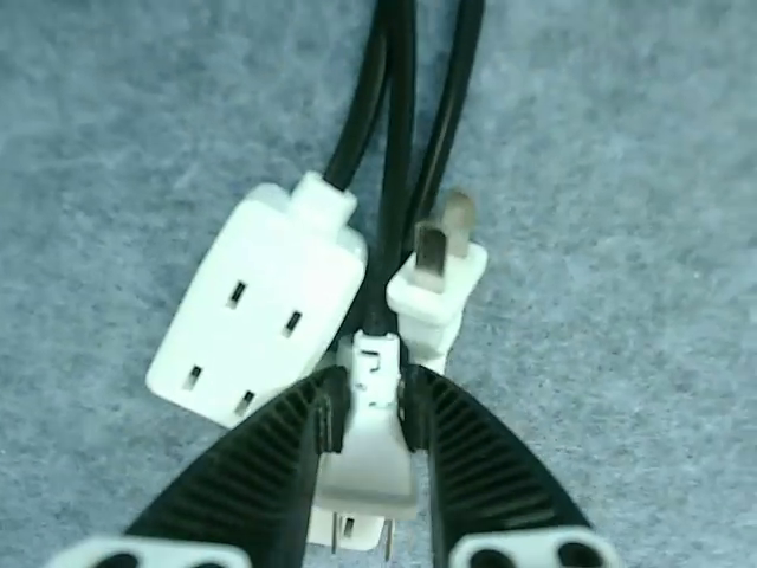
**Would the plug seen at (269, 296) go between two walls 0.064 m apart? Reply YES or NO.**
YES.

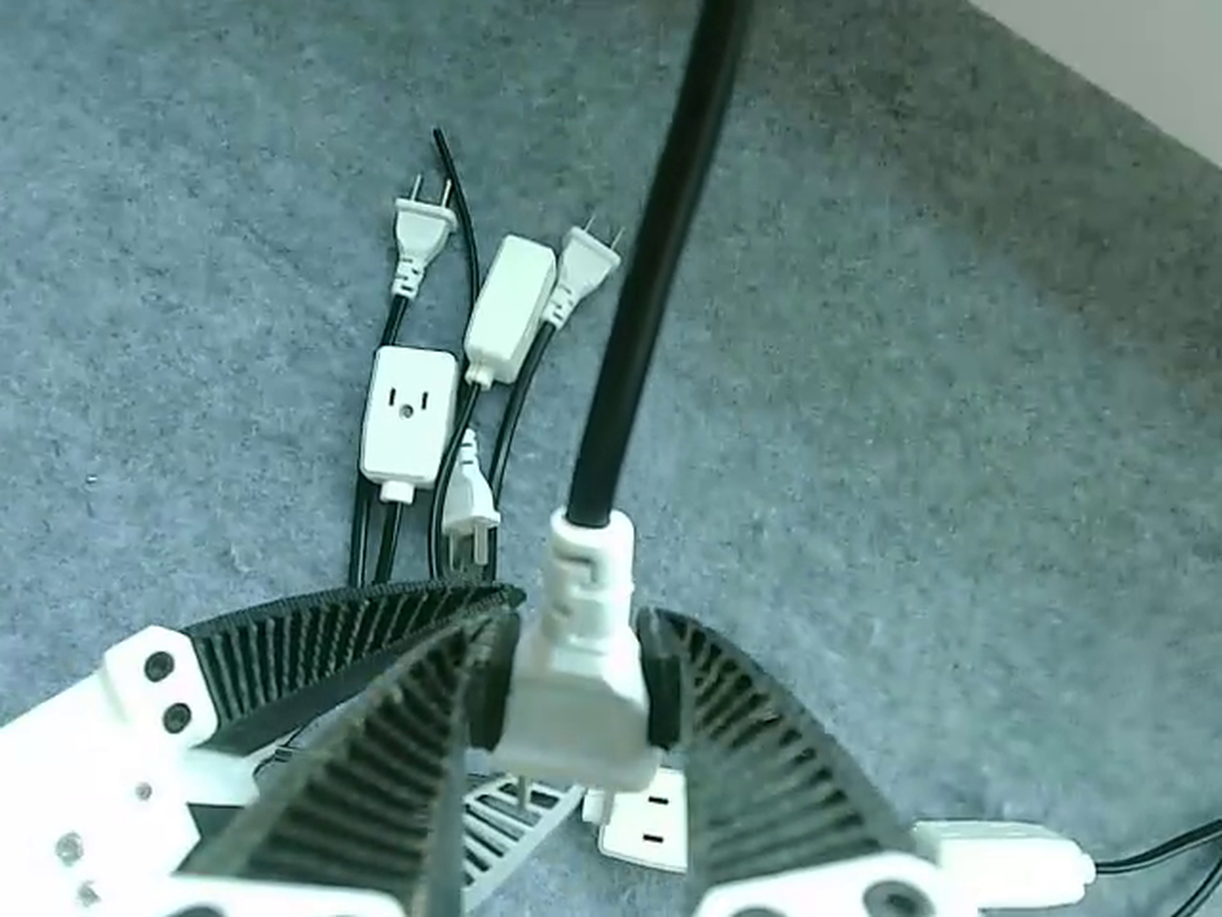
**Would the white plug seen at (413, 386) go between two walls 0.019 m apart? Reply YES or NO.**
NO.

